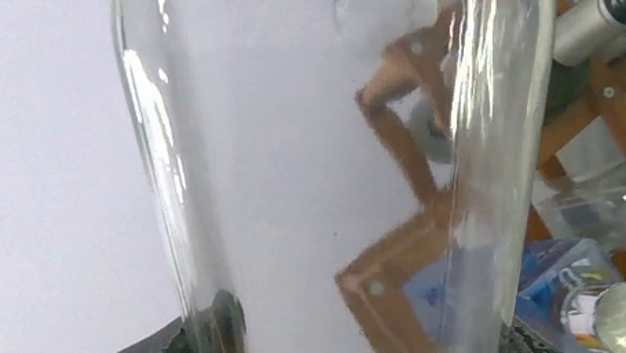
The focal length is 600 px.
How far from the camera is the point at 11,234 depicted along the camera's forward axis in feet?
1.853

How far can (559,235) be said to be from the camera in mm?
391

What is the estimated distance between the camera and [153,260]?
0.584m

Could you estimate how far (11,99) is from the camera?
1.880 feet

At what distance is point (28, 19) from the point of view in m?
0.578

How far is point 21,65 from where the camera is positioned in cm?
57.6

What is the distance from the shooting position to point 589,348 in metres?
0.268

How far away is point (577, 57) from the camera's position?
12.89 inches

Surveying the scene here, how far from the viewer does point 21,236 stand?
565 mm
